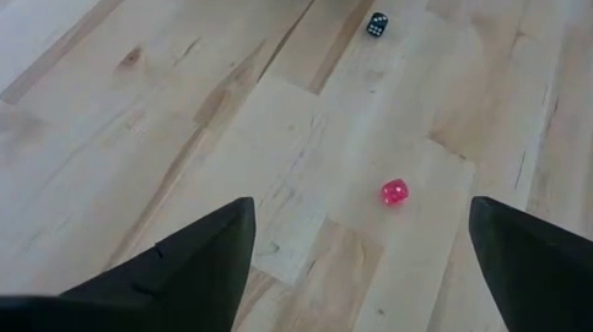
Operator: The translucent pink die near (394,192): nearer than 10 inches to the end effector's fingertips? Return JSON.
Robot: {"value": true}
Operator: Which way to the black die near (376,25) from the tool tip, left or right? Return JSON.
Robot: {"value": "right"}
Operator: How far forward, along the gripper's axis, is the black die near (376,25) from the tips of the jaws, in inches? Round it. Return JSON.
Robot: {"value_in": 9}
